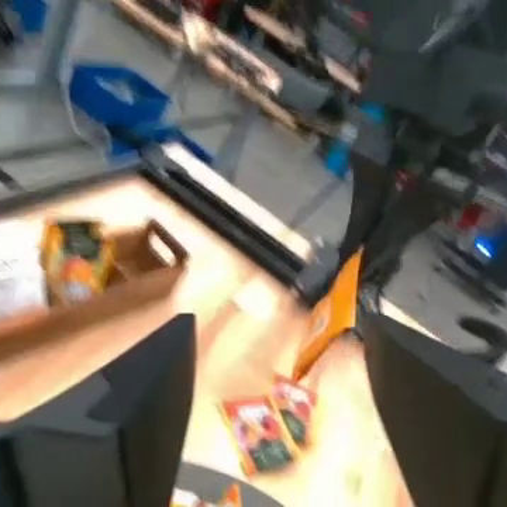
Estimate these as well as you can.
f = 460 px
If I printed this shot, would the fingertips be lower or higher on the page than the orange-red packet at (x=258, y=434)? higher
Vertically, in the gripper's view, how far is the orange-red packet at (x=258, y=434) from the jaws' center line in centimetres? 26.1 down
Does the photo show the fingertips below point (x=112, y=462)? no
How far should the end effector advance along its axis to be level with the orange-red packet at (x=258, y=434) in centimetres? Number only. 26.5
